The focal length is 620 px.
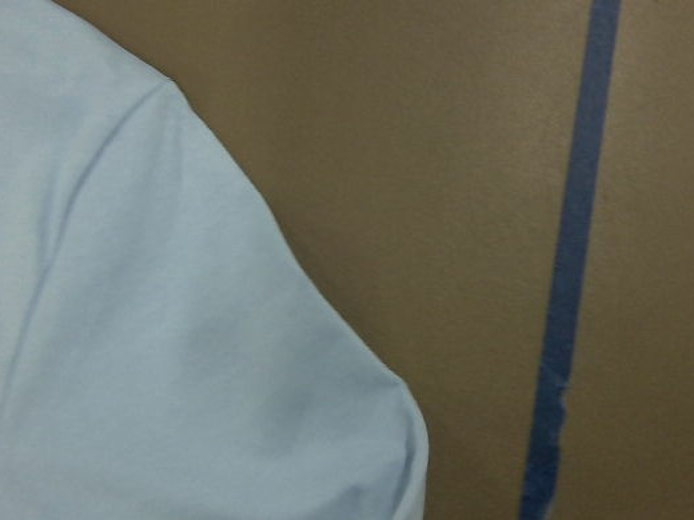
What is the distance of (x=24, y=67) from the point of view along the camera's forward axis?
243 millimetres

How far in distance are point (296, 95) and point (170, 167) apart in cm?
5.4

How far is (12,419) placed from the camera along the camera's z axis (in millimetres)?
212

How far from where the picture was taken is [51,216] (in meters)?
0.229

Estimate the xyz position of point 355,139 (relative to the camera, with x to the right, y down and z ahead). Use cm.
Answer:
(0.3, -4.4, 22.5)

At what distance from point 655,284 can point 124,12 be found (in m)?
0.224

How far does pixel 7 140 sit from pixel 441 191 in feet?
0.550

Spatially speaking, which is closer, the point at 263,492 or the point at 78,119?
the point at 263,492

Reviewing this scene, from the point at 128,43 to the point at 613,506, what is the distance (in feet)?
0.786

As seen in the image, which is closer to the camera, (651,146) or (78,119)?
(651,146)

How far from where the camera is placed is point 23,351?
21.6 cm

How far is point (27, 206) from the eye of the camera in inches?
9.08

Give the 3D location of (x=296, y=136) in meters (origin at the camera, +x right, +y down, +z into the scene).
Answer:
(-0.019, -0.046, 0.227)

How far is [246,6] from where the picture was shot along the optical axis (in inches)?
9.52

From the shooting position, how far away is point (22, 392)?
21.3 cm

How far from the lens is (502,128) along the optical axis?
0.725 ft

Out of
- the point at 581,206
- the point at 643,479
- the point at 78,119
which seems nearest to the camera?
the point at 643,479

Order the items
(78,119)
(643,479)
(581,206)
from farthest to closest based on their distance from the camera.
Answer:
(78,119)
(581,206)
(643,479)

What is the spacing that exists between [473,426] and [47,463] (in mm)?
142

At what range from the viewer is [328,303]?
212mm

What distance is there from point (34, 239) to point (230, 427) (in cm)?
10.2

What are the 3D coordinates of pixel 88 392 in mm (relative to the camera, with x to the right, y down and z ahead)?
(-89, 46, 212)
